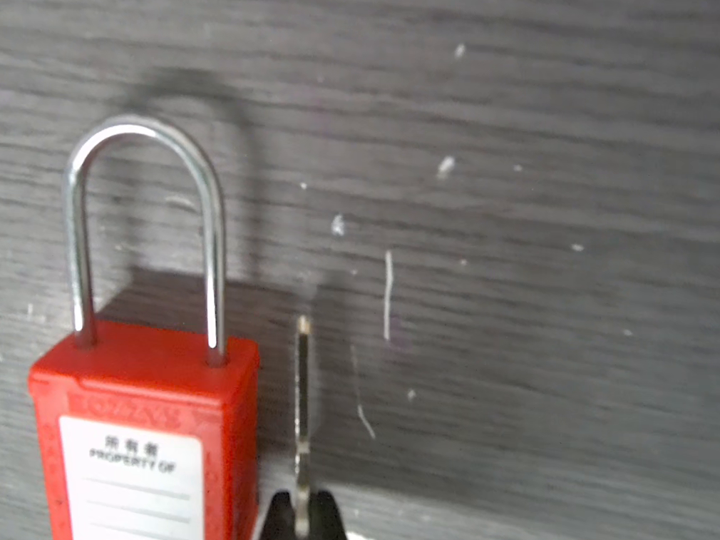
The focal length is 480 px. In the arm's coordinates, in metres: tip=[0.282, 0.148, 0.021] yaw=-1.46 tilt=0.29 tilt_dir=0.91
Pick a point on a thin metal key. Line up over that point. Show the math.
Thin metal key: at (302, 394)
Going straight down, the gripper lands at: (311, 471)
Offset right in the image ~ -0.001 m
Offset up in the image ~ 0.020 m
Image right, in the arm's axes = (cos(yaw), sin(yaw)) = (cos(-1.46), sin(-1.46)) = (0.111, -0.994)
Image up, in the arm's axes = (-sin(yaw), cos(yaw)) = (0.994, 0.111)
Move = offset right * image right + offset up * image up = -0.001 * (0.111, -0.994) + 0.020 * (0.994, 0.111) = (0.020, 0.003) m
Target = tip + move = (0.282, 0.148) + (0.020, 0.003) = (0.302, 0.151) m
Distance to move = sqrt(0.020**2 + 0.003**2) = 0.02022 m
Lined up to begin with (within 0.02 m)? 0.02022 >= 0.02, so no
